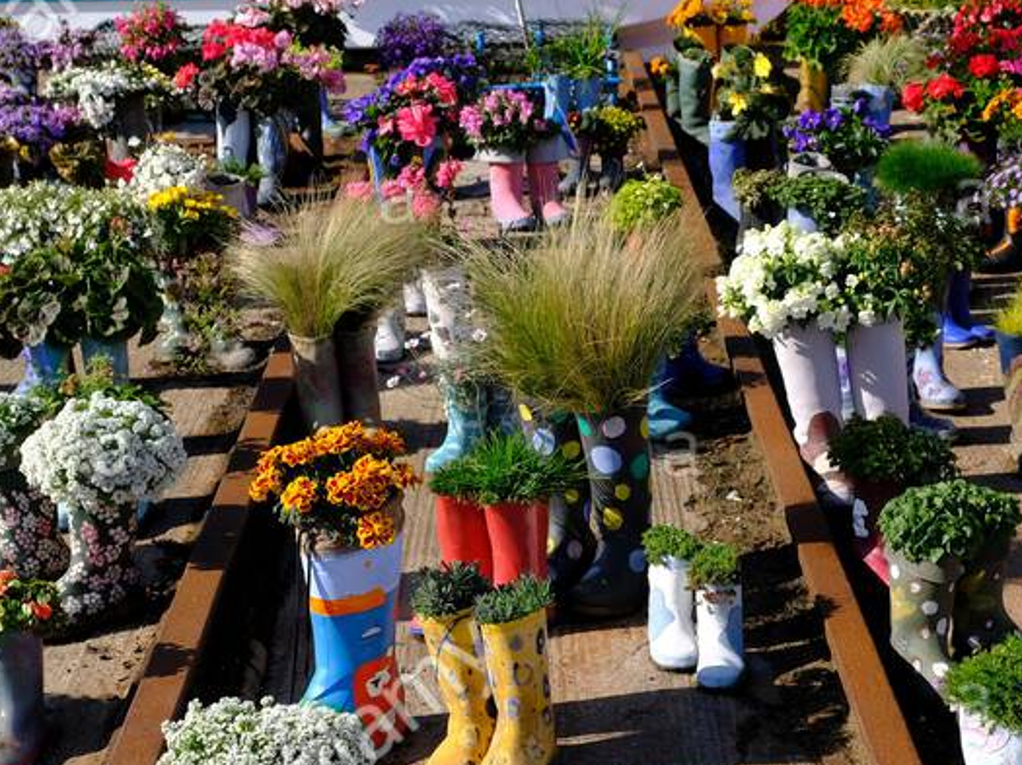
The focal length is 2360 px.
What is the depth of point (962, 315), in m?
9.078
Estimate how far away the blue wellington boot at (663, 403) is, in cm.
818.8
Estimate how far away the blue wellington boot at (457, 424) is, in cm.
730.1
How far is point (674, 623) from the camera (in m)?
6.418
